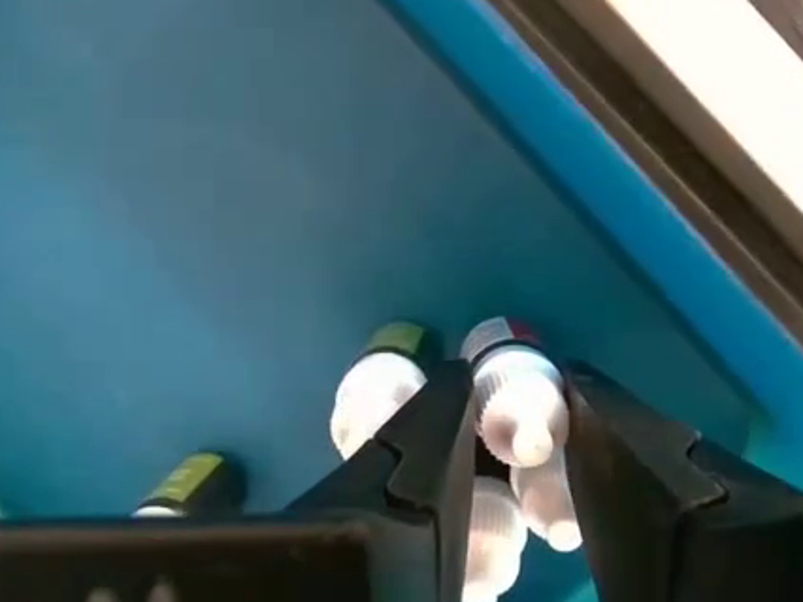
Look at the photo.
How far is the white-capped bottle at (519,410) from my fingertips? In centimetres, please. 1.5
